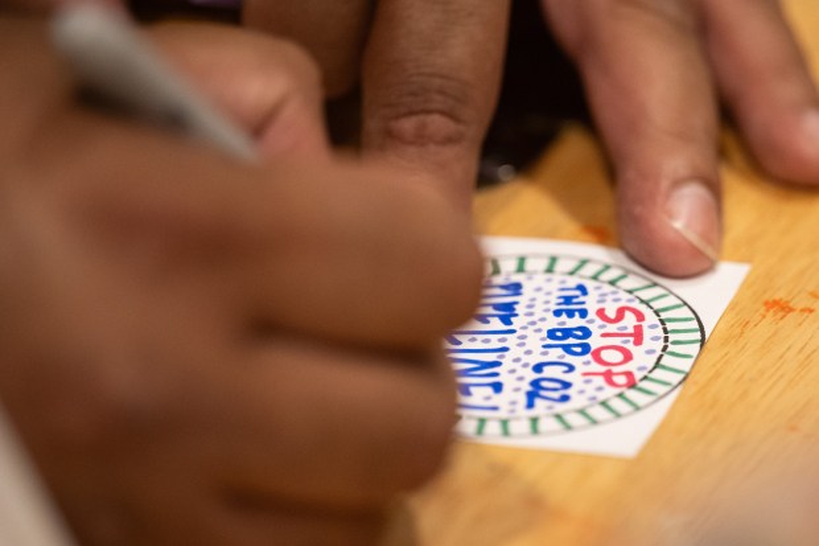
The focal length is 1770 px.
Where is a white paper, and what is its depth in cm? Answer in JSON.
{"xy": [580, 347], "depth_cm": 29.8}
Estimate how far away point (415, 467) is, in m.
0.224
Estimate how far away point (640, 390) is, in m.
0.286
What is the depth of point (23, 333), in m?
0.209
